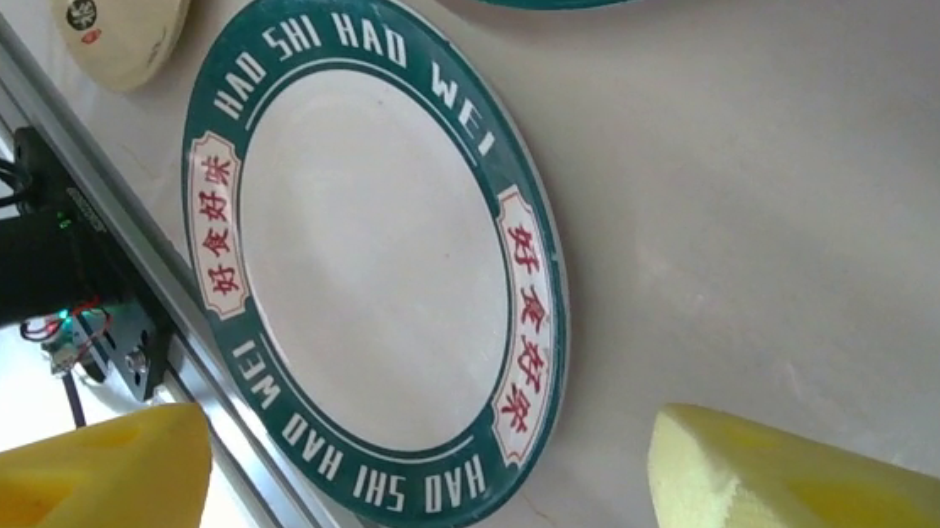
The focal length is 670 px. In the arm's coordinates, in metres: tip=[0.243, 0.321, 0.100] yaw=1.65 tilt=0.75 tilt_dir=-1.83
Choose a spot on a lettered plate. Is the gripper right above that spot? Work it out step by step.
Lettered plate: pixel (376, 253)
Where the gripper would land: (673, 279)
Offset right in the picture ≈ -0.102 m
Offset up in the picture ≈ -0.016 m, after correcting for the viewing angle (in raw pixels, the point is above the landing spot)
Picture right, in the arm's axes = (cos(yaw), sin(yaw)) = (cos(1.65), sin(1.65)) = (-0.079, 0.997)
Picture up, in the arm's axes = (-sin(yaw), cos(yaw)) = (-0.997, -0.079)
Move = offset right × picture right + offset up × picture up = -0.102 × (-0.079, 0.997) + (-0.016) × (-0.997, -0.079) = (0.024, -0.100) m
Target = tip + move = (0.243, 0.321) + (0.024, -0.100) = (0.267, 0.221) m
Length of the move = √(0.024² + (-0.100)²) = 0.103 m
Lined up (within 0.02 m)? 0.103 ≥ 0.02, so no
